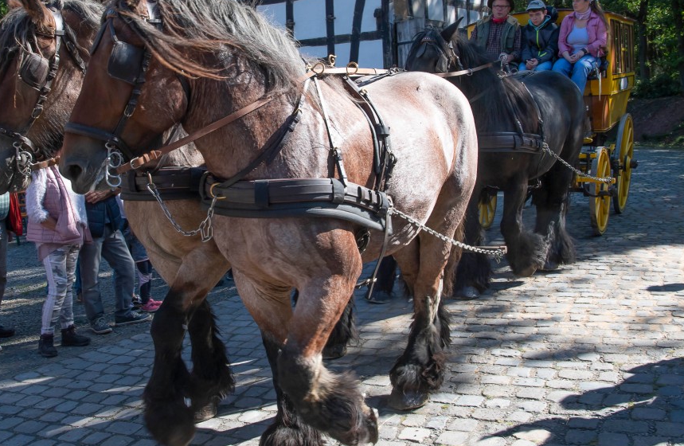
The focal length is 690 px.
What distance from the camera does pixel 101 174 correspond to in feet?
8.37

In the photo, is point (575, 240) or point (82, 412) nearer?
point (82, 412)

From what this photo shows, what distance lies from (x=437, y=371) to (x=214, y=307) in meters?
2.94

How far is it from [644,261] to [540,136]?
1856 mm

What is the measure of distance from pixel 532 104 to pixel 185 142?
4.15 metres

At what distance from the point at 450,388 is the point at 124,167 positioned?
2.43m

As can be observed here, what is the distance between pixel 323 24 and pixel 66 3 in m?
10.7

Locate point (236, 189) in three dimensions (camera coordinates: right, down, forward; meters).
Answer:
(-0.41, -0.13, 2.69)

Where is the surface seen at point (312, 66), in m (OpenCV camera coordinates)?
(-0.13, -0.71, 3.11)

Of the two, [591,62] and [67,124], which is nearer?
[67,124]

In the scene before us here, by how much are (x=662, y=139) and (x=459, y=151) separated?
2097 cm

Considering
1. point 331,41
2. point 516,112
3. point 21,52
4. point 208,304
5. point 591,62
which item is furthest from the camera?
point 331,41

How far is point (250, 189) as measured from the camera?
264cm

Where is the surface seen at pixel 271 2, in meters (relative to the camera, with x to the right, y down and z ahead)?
(-1.49, -4.62, 14.43)

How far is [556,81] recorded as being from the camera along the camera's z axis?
22.7ft

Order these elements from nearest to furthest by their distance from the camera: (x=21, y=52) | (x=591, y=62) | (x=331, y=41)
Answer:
(x=21, y=52) < (x=591, y=62) < (x=331, y=41)

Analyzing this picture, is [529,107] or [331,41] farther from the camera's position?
[331,41]

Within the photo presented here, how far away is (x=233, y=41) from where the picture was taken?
8.87 feet

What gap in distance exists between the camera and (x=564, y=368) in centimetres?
425

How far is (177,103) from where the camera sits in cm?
262

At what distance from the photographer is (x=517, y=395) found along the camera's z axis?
12.9 feet

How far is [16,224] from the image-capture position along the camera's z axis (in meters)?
5.95

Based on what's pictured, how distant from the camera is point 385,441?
11.5 ft
